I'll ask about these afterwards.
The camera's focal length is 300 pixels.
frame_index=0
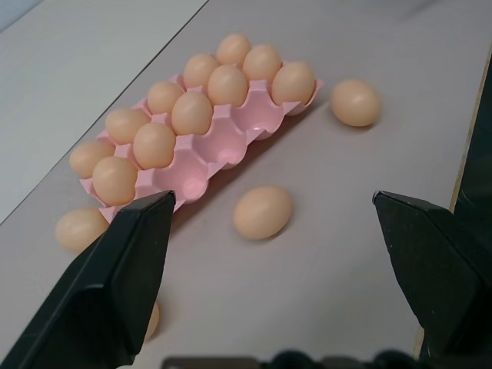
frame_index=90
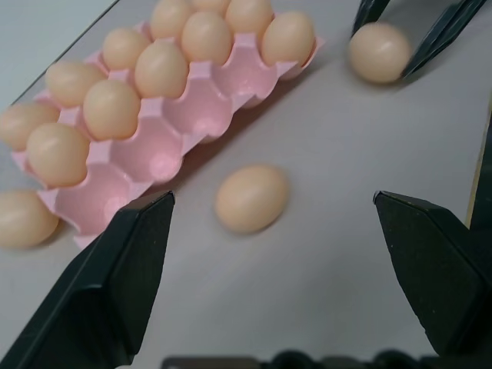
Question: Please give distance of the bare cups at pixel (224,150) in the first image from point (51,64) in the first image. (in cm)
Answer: Close to 34.2 centimetres.

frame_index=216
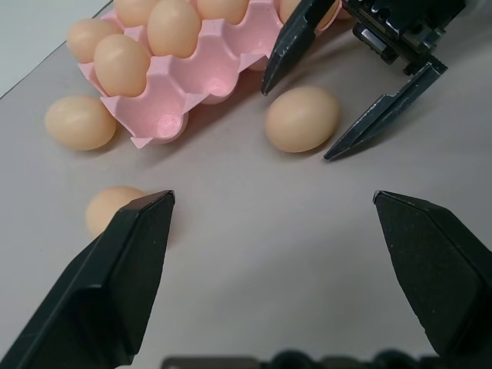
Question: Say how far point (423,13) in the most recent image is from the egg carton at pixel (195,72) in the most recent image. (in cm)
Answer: Around 14.0 centimetres.

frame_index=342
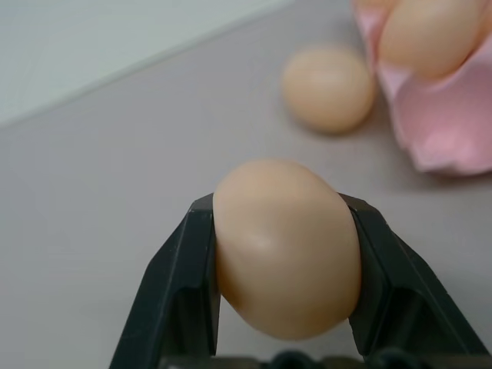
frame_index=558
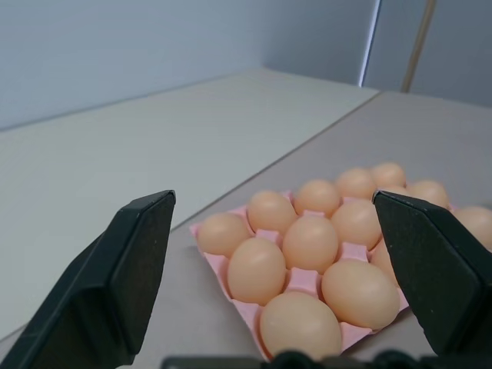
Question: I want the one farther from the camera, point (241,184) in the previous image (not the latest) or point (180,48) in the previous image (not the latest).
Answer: I'd go with point (180,48) in the previous image (not the latest).

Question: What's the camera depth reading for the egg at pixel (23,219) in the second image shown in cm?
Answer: Roughly 18.3 centimetres.

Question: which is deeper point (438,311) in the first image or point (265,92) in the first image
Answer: Looks like point (265,92) in the first image.

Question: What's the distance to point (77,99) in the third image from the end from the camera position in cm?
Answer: That's 20.2 centimetres.

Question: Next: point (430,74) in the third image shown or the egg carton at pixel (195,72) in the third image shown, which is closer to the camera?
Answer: Pretty sure it's point (430,74) in the third image shown.

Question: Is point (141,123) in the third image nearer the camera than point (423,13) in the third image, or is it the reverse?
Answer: Looks like point (423,13) in the third image.

